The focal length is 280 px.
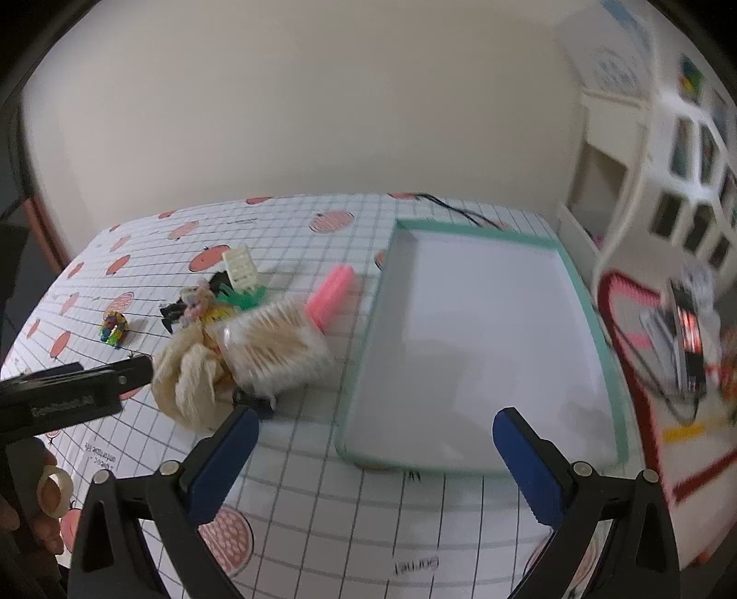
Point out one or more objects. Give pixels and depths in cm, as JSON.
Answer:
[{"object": "tray", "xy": [594, 322], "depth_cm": 22.1}]

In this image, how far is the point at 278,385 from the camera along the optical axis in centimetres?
19.5

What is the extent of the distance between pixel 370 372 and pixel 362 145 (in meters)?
0.462

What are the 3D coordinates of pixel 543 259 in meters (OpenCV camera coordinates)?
(0.228, -0.086, 0.321)

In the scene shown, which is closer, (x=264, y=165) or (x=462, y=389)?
(x=462, y=389)

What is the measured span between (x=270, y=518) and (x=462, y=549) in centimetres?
13.1

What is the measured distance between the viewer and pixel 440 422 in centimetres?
20.0

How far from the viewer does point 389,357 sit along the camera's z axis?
0.790ft

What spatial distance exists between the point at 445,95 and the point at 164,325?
22.26 inches

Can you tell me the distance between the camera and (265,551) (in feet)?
0.444

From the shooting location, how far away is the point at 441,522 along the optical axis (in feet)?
0.491

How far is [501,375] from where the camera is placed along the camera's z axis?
0.222 meters

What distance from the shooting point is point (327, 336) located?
265 mm

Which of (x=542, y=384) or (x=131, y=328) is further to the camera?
(x=131, y=328)

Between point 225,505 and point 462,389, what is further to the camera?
point 462,389

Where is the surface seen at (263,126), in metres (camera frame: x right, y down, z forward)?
(-0.227, -0.413, 0.455)

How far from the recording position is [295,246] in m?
0.371

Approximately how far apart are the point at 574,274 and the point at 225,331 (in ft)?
1.195
